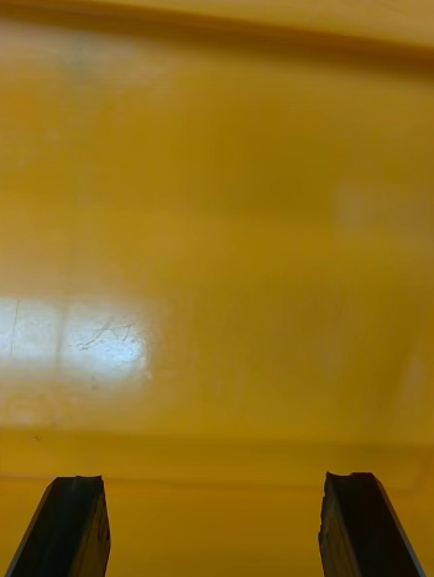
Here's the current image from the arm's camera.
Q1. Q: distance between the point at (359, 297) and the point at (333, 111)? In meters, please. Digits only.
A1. 0.097

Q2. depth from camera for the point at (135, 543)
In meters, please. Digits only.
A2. 0.294

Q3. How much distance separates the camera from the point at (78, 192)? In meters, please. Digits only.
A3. 0.217

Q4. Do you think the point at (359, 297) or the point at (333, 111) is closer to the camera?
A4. point at (333, 111)

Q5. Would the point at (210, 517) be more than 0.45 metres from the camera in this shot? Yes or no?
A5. No.

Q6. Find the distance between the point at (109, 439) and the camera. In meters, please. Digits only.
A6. 0.295

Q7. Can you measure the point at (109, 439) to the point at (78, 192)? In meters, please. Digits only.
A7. 0.154

